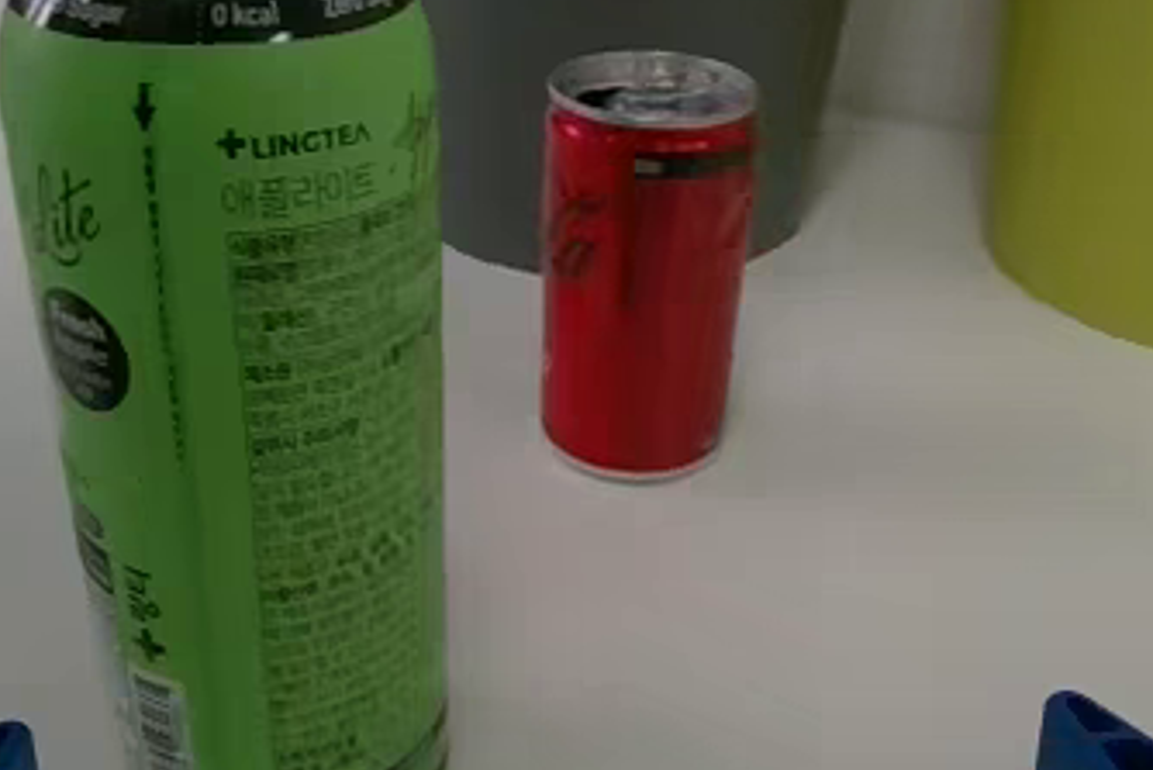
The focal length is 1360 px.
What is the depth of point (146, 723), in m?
0.231
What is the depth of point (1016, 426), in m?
0.395
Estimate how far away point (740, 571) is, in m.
0.335
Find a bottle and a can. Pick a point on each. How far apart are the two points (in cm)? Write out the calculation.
Bottle: pixel (219, 132), depth ≈ 17.3 cm
Can: pixel (647, 188), depth ≈ 32.3 cm
Gap in the image plane ≈ 6.7 cm
Depth gap = 32.3 - 17.3 = 15.0 cm
Straight-line distance = sqrt(gap in the image plane^2 + depth gap^2) = sqrt(6.7^2 + 15.0^2) = 16.4 cm
